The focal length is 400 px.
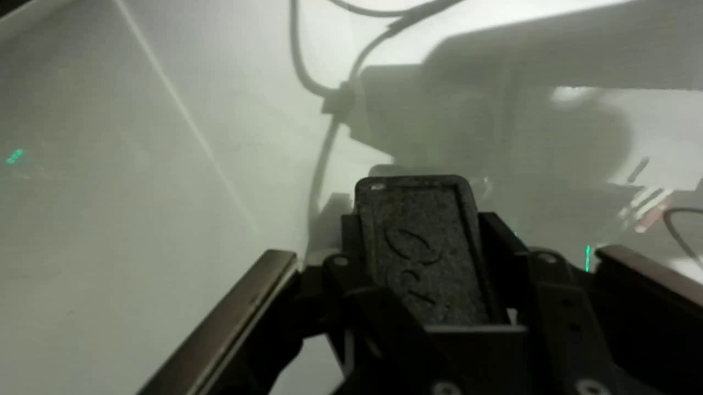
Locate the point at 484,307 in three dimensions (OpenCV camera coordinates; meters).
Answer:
(0.048, 0.039, 0.144)

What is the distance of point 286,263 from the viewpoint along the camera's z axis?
118mm

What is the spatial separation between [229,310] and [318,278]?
0.031 metres

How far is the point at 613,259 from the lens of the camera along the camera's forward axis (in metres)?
0.121

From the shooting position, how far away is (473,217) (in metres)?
0.164

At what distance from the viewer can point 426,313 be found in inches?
5.63

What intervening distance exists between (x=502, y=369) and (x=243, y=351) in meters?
0.055

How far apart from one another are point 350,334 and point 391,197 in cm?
7.5

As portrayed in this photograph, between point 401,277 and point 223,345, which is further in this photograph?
point 401,277

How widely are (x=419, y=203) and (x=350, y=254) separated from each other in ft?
0.173

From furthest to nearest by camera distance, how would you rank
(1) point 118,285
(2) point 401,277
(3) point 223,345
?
(1) point 118,285 > (2) point 401,277 > (3) point 223,345

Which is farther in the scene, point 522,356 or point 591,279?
point 591,279

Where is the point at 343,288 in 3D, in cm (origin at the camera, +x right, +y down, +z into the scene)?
(-0.2, 2.4, 10.7)

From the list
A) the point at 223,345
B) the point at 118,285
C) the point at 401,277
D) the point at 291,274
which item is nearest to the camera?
the point at 223,345

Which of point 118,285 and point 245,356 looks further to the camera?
point 118,285

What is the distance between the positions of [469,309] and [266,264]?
75mm

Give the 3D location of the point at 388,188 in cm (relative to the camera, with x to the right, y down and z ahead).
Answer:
(1.6, -0.4, 17.1)

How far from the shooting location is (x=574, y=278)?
11.7cm

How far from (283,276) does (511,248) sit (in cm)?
7.7

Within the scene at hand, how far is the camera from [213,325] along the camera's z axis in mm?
94

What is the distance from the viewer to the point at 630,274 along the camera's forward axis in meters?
0.114

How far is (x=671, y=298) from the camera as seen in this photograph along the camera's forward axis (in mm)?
105

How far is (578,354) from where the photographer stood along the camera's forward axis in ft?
0.258
